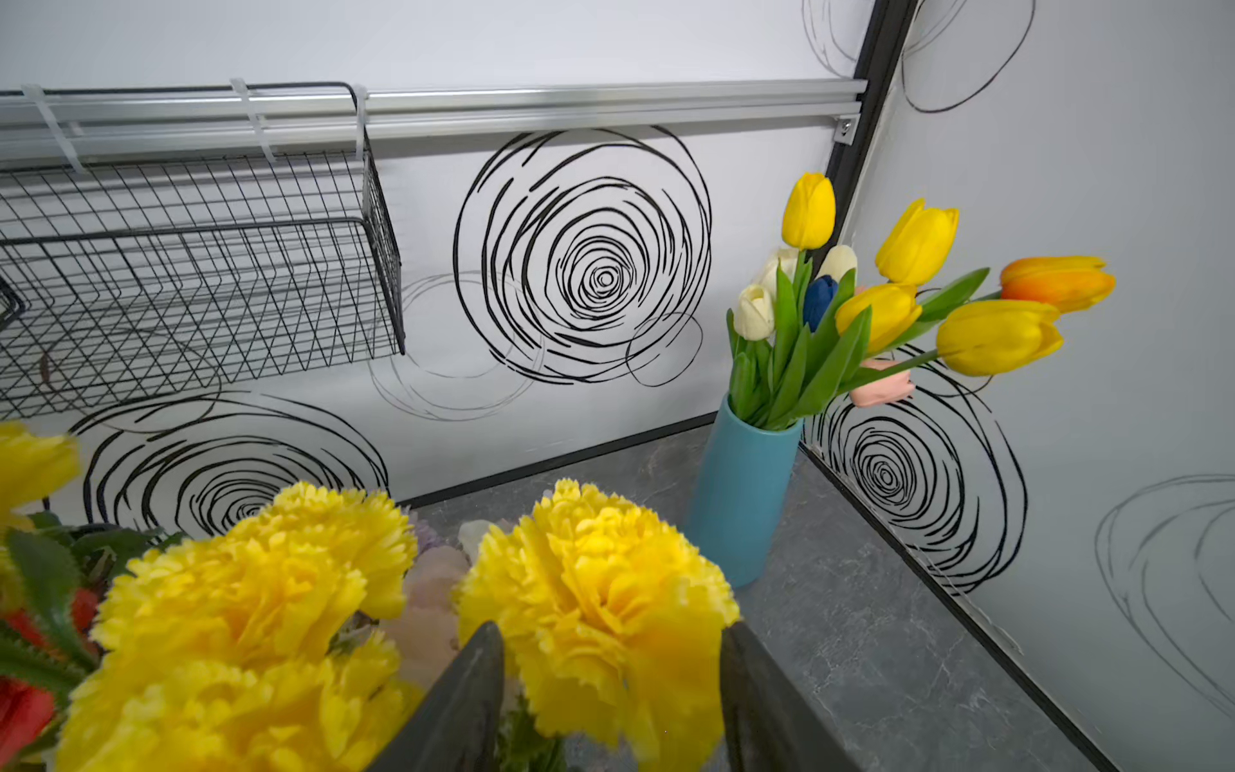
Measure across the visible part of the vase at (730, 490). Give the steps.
Physical span ≈ 8.2 cm
Opposite edges: (697, 481), (782, 505)
Span in pixels = √((782 − 697)² + (505 − 481)²) = 88 px
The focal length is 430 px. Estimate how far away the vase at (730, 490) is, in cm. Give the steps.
Depth = focal length × physical span ÷ span in pixels = 430 × 8.2 ÷ 88 = 40.1 cm
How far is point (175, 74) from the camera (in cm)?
30.5
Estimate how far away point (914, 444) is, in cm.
54.9
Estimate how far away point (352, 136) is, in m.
0.336
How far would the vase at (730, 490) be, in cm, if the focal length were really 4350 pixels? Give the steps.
Depth = focal length × physical span ÷ span in pixels = 4350 × 8.2 ÷ 88 = 405.3 cm
